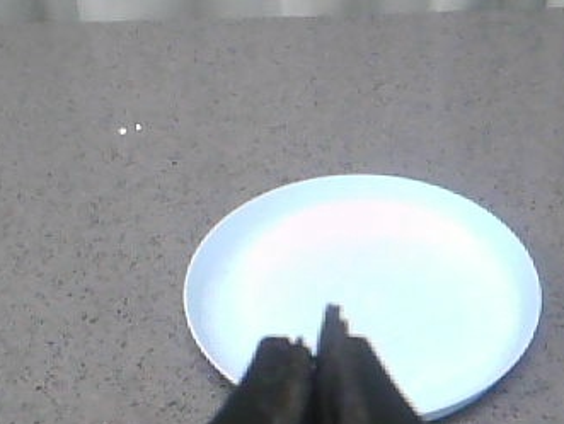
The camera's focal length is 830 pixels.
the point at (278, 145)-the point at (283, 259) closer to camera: The point at (283, 259)
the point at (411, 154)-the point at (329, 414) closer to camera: The point at (329, 414)
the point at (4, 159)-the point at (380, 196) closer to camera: The point at (380, 196)
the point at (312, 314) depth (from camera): 44.3 centimetres
